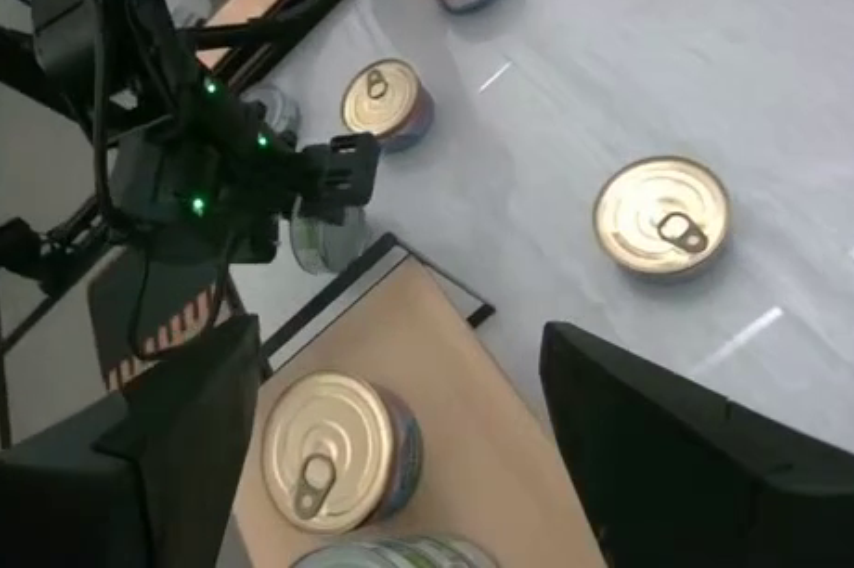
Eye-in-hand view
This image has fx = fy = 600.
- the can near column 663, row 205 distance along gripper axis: 12 inches
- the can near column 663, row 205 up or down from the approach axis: Down
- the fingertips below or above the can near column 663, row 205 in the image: Below
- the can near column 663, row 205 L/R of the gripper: Right
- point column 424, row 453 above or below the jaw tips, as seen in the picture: Below
